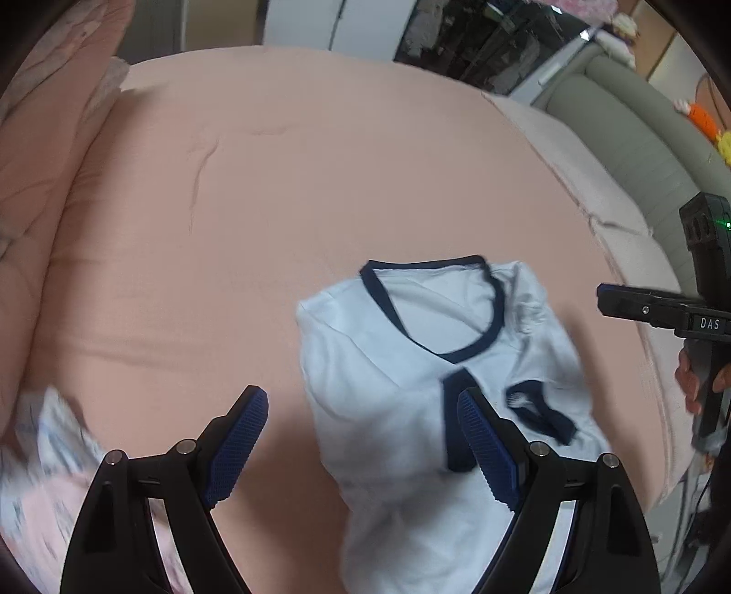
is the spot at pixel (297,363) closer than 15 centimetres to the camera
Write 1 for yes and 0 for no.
0

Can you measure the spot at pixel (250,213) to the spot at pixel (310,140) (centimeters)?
17.8 centimetres.

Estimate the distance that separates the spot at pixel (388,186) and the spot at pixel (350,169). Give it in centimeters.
5.7 centimetres.

